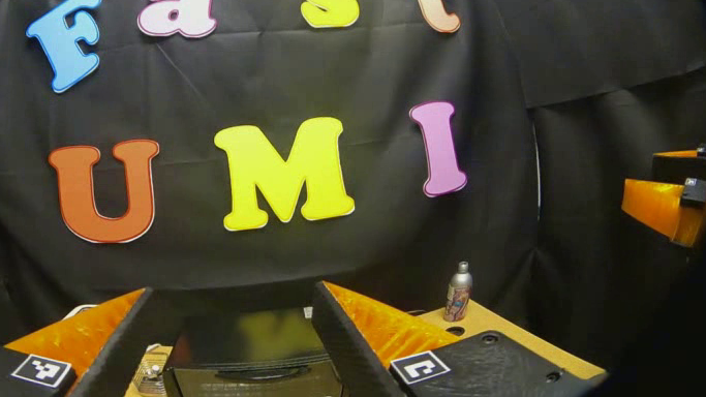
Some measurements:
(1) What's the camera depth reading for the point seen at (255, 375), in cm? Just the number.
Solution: 38.4
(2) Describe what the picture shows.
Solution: A gripper with orange and black fingers reaches toward a glossy black box in front of a dark cloth hung with colourful letters, with a small bottle or can standing to the right.
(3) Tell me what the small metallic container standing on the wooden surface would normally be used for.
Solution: It looks like a bottle or can, which is normally used to hold a liquid or spray.
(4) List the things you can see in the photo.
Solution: There are colourful letters on a black cloth backdrop, orange and black gripper fingers with square markers, a glossy black box, and a small metallic bottle or can on a wooden surface.
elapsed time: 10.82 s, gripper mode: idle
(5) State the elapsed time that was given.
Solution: The elapsed time is 10.82 s.
